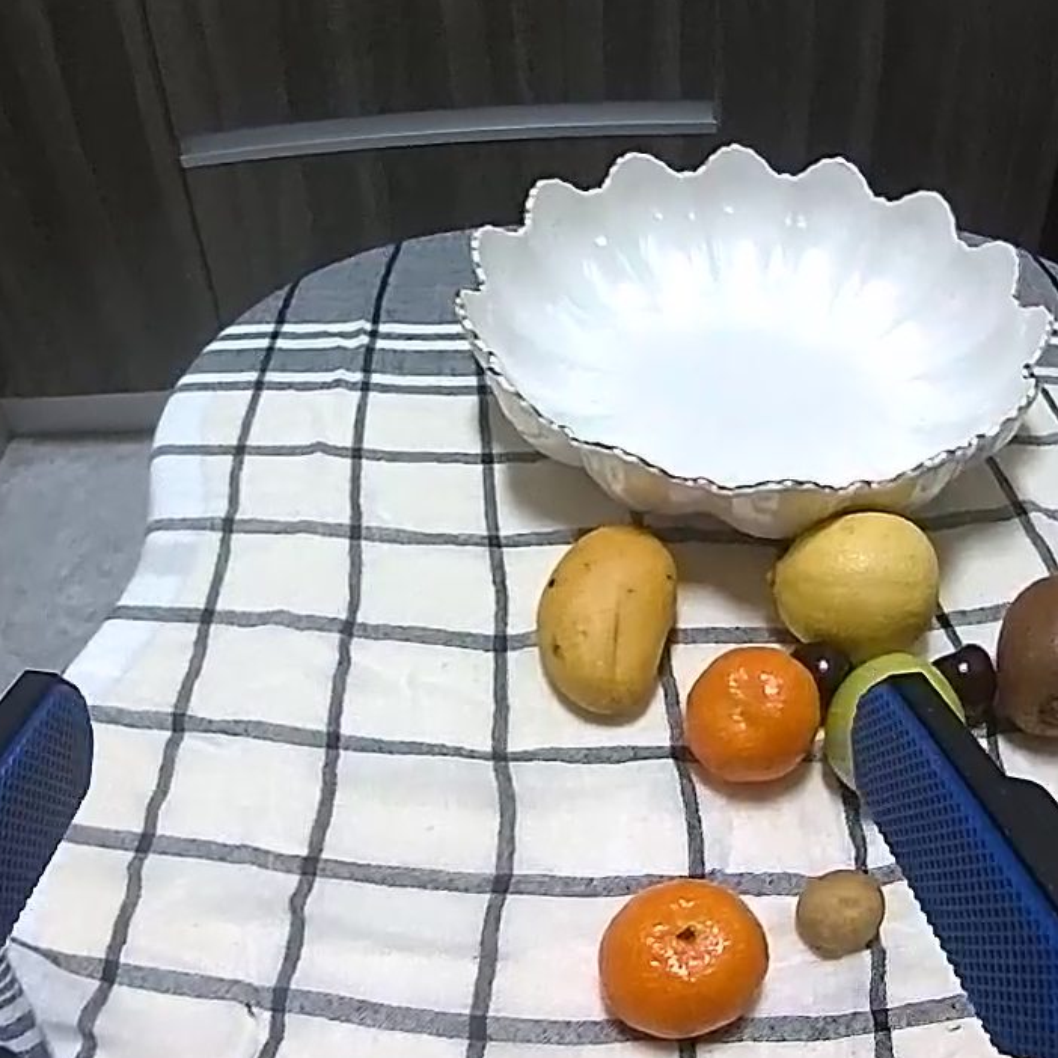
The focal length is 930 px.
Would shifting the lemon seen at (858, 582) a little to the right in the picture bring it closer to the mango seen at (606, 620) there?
no
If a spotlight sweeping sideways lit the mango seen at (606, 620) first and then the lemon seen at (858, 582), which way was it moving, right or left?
right
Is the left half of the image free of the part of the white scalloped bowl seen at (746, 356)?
yes
